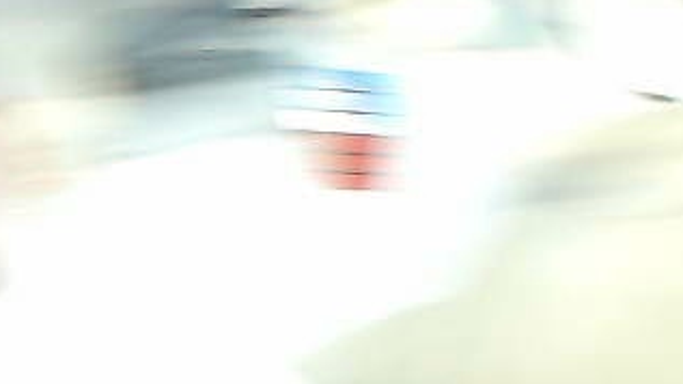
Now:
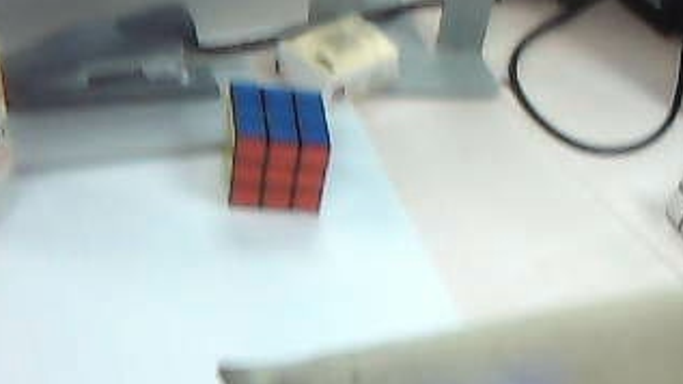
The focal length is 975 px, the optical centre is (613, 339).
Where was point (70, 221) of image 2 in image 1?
[165, 207]
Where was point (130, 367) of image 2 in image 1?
[224, 358]
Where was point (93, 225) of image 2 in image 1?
[186, 210]
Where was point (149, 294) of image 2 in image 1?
[239, 282]
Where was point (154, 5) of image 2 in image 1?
out of view
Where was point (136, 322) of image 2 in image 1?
[228, 312]
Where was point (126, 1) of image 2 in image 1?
out of view
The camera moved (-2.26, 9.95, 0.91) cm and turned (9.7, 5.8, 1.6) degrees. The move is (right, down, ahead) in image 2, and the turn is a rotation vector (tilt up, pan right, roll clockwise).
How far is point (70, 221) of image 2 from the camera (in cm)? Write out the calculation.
Match in image 1: (165, 207)
Lens distortion: small
With the camera's turn undone = (165, 207) rotated by (-9.7, -5.8, -1.6) degrees = (42, 385)
Parallax in y = 385 - 221 = 164 px
Pixels from centre = 385 - 339 = 46 px
Depth = (focal length · move down - pixels from centre · move ahead) / parallax = (975 · 9.95 - 46 · 0.91) / 164 = (9701.25 - 41.86) / 164 = 9659.39 / 164 = 58.9 cm
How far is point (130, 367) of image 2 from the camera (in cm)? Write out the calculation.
Match in image 1: (224, 358)
Lens distortion: small
With the camera's turn undone = (224, 358) rotated by (-9.7, -5.8, -1.6) degrees = (98, 544)
Parallax in y = 544 - 367 = 177 px
Pixels from centre = 544 - 339 = 205 px
Depth = (focal length · move down - pixels from centre · move ahead) / parallax = (975 · 9.95 - 205 · 0.91) / 177 = (9701.25 - 186.55) / 177 = 9514.7 / 177 = 53.8 cm
